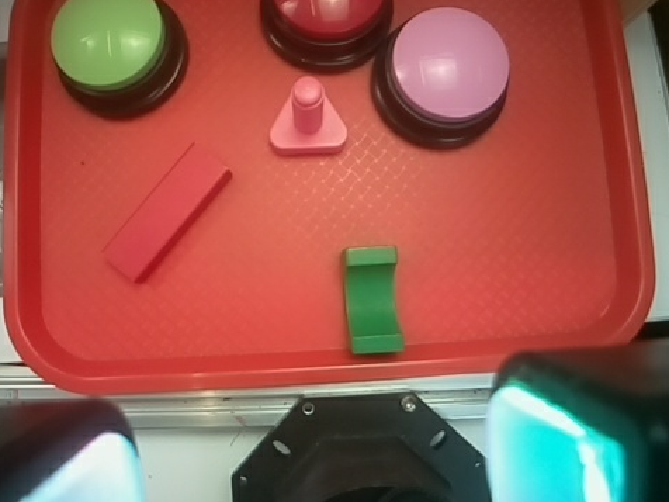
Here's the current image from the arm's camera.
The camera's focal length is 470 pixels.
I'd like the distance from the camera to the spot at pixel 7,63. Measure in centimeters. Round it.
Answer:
That's 27 centimeters.
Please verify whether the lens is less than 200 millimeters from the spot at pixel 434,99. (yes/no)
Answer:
No.
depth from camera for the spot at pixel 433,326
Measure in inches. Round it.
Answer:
Estimated at 12 inches.
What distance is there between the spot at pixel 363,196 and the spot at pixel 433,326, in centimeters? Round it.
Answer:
9 centimeters or so.
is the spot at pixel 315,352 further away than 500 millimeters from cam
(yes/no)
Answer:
No.
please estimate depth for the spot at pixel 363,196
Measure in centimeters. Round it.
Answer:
Around 30 centimeters.
